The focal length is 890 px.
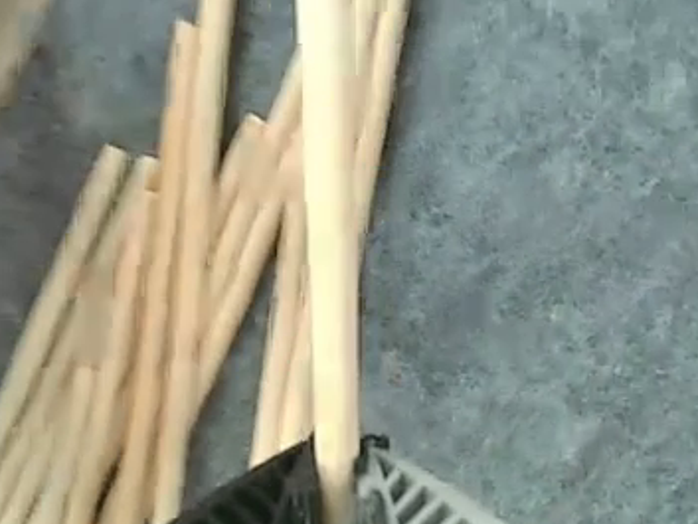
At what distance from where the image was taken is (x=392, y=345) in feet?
0.642

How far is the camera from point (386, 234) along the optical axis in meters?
0.192

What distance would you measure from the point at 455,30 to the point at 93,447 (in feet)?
0.395

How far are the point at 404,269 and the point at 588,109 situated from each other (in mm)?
50

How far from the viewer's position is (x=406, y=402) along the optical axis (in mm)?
197

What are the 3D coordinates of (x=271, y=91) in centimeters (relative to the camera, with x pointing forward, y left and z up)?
(19.1, 1.6, 3.6)

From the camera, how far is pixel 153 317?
0.637 feet

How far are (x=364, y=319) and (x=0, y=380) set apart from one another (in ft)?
0.291

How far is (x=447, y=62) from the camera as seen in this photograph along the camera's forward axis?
18.4cm

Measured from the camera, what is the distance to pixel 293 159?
18.8cm

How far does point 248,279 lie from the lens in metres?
0.192

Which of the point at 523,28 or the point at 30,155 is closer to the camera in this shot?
the point at 523,28

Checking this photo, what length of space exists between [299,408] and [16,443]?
0.225ft

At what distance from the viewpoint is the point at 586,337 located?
7.42 inches

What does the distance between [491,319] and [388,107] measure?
5.0 centimetres

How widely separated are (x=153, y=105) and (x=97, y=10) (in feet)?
0.072

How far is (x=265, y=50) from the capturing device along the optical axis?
7.45 inches

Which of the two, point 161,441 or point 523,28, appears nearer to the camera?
point 523,28

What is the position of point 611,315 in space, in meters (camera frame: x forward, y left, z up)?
(0.187, -0.055, -0.011)

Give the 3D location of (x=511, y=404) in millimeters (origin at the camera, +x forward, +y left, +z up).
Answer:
(193, -36, -31)
